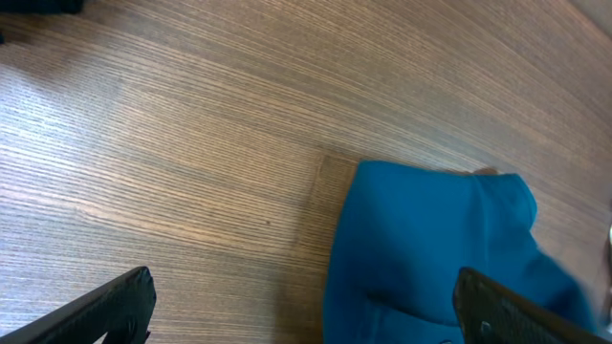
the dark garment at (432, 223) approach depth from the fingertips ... 19 cm
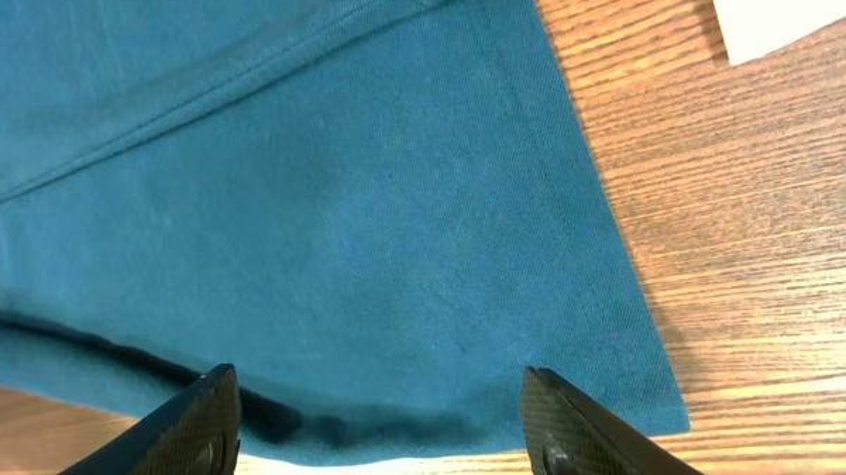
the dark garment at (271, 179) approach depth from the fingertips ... 13 cm
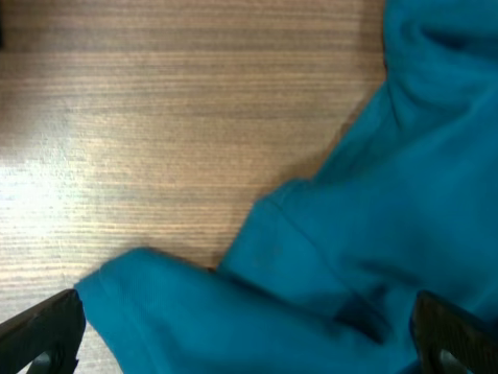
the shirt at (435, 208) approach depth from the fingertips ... 12 cm
